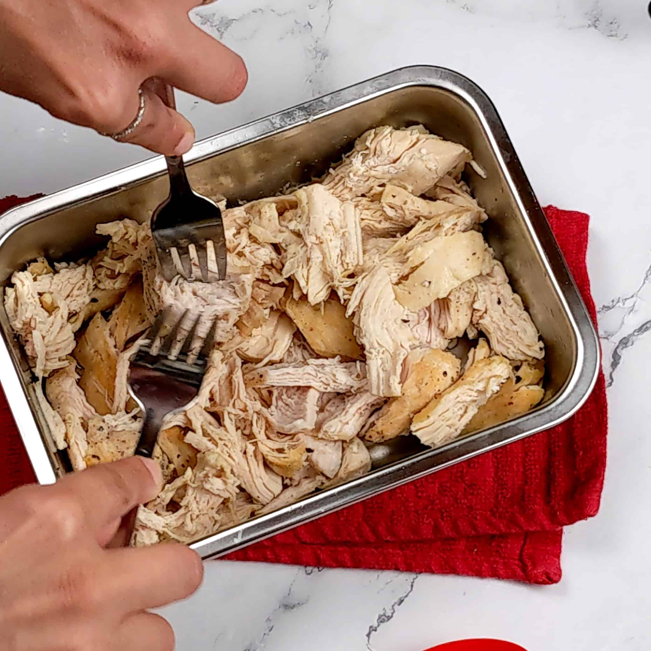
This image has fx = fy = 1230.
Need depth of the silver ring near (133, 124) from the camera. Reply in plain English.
397 millimetres, roughly.
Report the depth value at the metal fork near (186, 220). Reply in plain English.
It's roughly 484 millimetres from the lens.
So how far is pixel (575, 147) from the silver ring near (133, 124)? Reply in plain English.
Roughly 254 millimetres.
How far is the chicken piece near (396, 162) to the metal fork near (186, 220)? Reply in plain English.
Around 94 millimetres.
